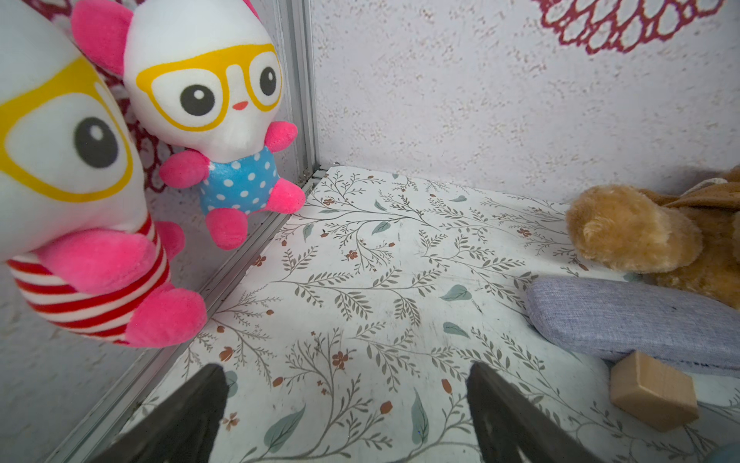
State whether the tan cube located at 652,397 appears left or right of the gripper.
The lateral correction needed for the tan cube located at 652,397 is to the right.

Identify whether the grey case located at 632,321 is left or right of the gripper in the image.
For alignment with the grey case located at 632,321, the direction of travel is right.

Seen from my wrist camera, is the tan cube located at 652,397 above or below my line, and how far?
The TCP, moving up or down in the tool frame to center on the tan cube located at 652,397, needs to go 78 millimeters down.

In the direction the fingers point, how far is the grey case located at 632,321 ahead of the jaws?
Along the gripper's pointing direction, the grey case located at 632,321 lies ahead of the fingertips by 79 millimeters.

